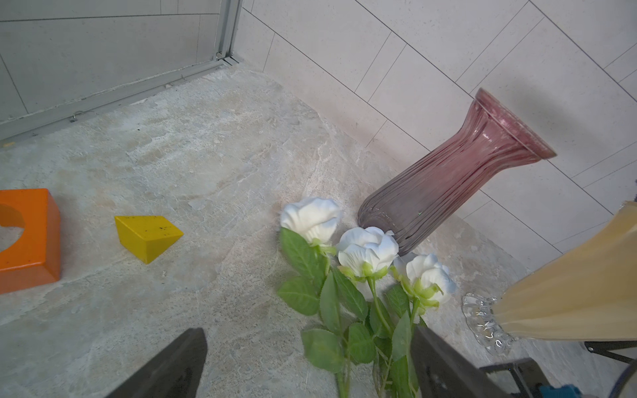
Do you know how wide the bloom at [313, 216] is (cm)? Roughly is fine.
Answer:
6 centimetres
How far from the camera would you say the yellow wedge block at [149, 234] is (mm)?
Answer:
175 millimetres from the camera.
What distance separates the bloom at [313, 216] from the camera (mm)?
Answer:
Estimated at 237 millimetres.
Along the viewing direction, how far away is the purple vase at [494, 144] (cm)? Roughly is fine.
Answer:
The depth is 23 centimetres.
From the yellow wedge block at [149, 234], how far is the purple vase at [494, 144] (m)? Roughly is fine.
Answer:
Just about 0.33 metres.
